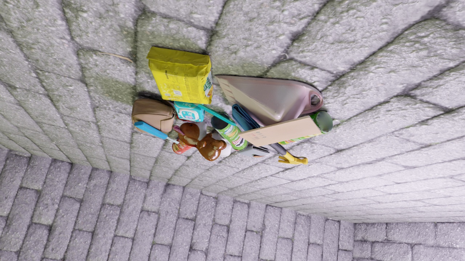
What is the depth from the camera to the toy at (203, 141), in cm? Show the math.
Edges: (178, 135), (227, 145)
Actual span across the line of sight ≈ 19.2 cm
Span in pixels = √((227 − 178)² + (145 − 135)²) = 50 px
Focal length ≈ 330 px
Depth = focal length × actual span / span in pixels = 330 × 19.2 / 50 = 126.7 cm
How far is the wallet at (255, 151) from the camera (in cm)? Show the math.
Edges: (237, 151), (269, 152)
Actual span across the line of sight ≈ 14.4 cm
Span in pixels = √((269 − 237)² + (152 − 151)²) = 32 px
Depth = focal length × actual span / span in pixels = 330 × 14.4 / 32 = 148.5 cm
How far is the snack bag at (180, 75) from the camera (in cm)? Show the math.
Edges: (148, 65), (211, 65)
Actual span across the line of sight ≈ 17.2 cm
Span in pixels = 211 − 148 = 63 px
Depth = focal length × actual span / span in pixels = 330 × 17.2 / 63 = 90.1 cm
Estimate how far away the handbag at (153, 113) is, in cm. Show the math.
Edges: (132, 110), (174, 119)
Actual span across the line of sight ≈ 15.4 cm
Span in pixels = √((174 − 132)² + (119 − 110)²) = 43 px
Depth = focal length × actual span / span in pixels = 330 × 15.4 / 43 = 118.2 cm
